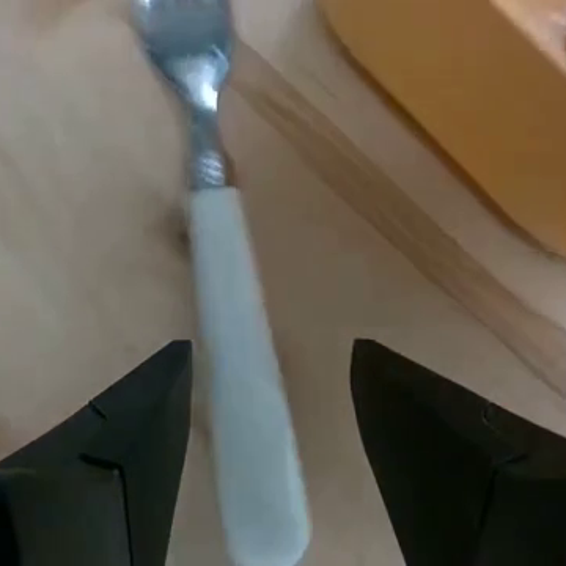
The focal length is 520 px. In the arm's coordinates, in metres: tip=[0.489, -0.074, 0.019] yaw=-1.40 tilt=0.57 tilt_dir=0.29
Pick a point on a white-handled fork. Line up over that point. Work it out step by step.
White-handled fork: at (233, 370)
Spot straight below the gripper: (284, 369)
Gap right in the image ≈ -0.011 m
Gap up in the image ≈ -0.001 m
Image right, in the arm's axes = (cos(yaw), sin(yaw)) = (cos(-1.40), sin(-1.40)) = (0.170, -0.985)
Image up, in the arm's axes = (-sin(yaw), cos(yaw)) = (0.985, 0.170)
Move = gap right × image right + gap up × image up = -0.011 × (0.170, -0.985) + (-0.001) × (0.985, 0.170) = (-0.003, 0.011) m
Target = tip + move = (0.489, -0.074) + (-0.003, 0.011) = (0.486, -0.063) m
Length of the move = √((-0.003)² + 0.011²) = 0.011 m
Lined up before the move (within 0.02 m)? 0.011 < 0.02, so yes
